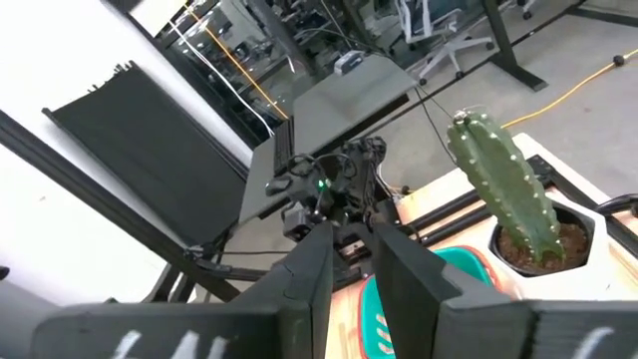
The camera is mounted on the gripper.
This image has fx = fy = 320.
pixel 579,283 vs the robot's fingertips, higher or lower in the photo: Lower
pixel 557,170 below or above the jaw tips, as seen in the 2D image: Above
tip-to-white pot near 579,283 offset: Right by 290mm, down by 193mm, forward by 216mm
